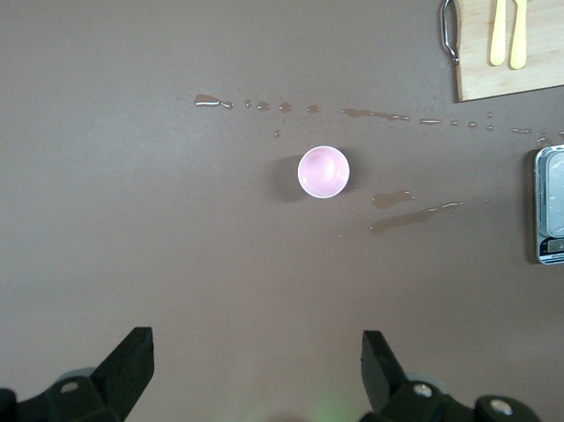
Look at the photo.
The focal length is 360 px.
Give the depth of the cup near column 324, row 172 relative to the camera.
I'd say 23.5 in.
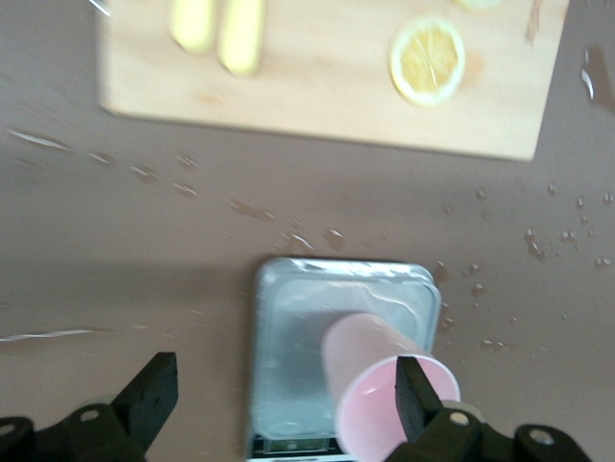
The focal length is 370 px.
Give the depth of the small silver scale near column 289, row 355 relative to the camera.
I'd say 11.4 in.
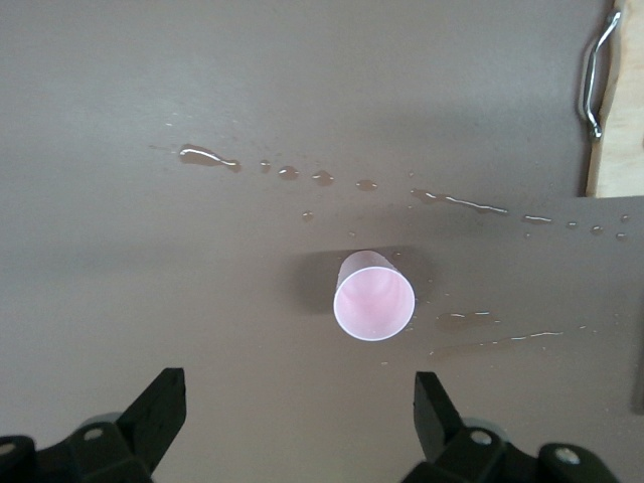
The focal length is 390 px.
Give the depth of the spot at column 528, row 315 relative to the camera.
I'd say 18.5 in.
